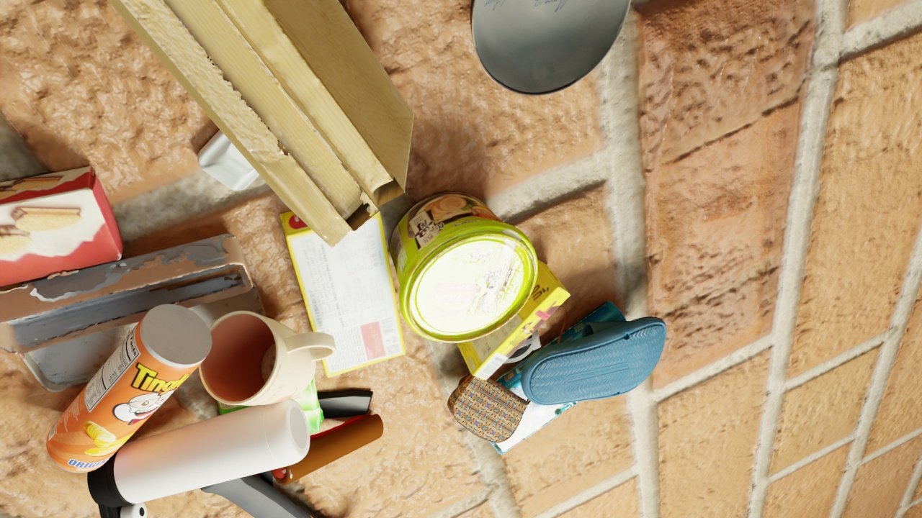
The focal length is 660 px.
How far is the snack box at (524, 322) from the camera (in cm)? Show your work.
Opposite edges: (557, 277), (468, 369)
True span parallel to the image plane: about 15.2 cm
Span in pixels = sqrt((557 - 468)^2 + (369 - 277)^2) = 128 px
Depth = focal length * true span / span in pixels = 660 * 15.2 / 128 = 78.4 cm
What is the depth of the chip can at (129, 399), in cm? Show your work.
Opposite edges: (197, 314), (55, 463)
True span parallel to the image plane: about 19.2 cm
Span in pixels = sqrt((197 - 55)^2 + (463 - 314)^2) = 206 px
Depth = focal length * true span / span in pixels = 660 * 19.2 / 206 = 61.5 cm
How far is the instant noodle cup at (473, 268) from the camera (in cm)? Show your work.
Opposite edges: (459, 193), (459, 343)
True span parallel to the image plane: about 15.5 cm
Span in pixels = 343 - 193 = 150 px
Depth = focal length * true span / span in pixels = 660 * 15.5 / 150 = 68.2 cm
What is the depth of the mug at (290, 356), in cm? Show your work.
Opposite edges: (210, 350), (335, 350)
True span parallel to the image plane: about 12.2 cm
Span in pixels = 335 - 210 = 125 px
Depth = focal length * true span / span in pixels = 660 * 12.2 / 125 = 64.4 cm
